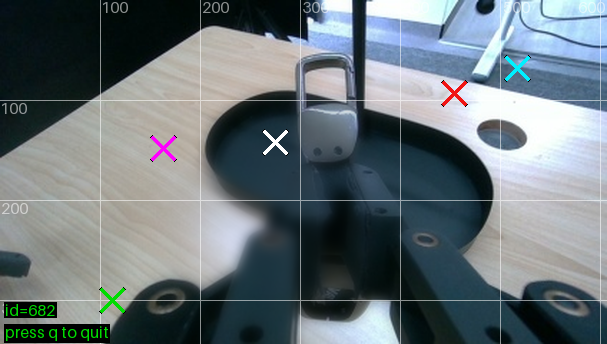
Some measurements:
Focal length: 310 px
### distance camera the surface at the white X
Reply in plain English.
Its depth is about 0.375 meters.

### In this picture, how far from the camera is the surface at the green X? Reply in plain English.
I'd say 0.272 meters.

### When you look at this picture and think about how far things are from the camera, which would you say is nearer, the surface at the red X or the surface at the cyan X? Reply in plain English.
Closer: the surface at the red X

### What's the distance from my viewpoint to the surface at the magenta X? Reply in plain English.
0.393 meters from the camera.

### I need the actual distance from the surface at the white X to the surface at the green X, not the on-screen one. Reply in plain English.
They're about 0.225 meters apart.

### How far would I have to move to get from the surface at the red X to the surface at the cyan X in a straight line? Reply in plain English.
Around 1.336 meters.

